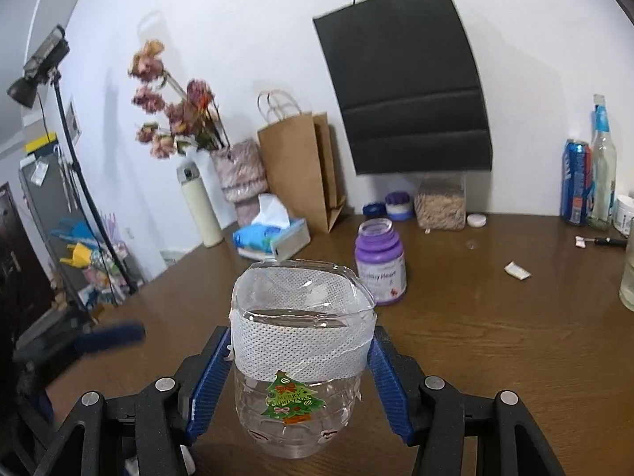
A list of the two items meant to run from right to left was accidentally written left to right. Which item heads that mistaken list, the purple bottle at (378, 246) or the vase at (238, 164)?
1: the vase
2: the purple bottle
1: the vase
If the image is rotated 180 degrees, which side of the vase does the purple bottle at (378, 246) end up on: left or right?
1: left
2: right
1: left
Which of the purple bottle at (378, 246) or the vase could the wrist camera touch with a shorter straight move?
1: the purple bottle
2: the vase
1: the purple bottle
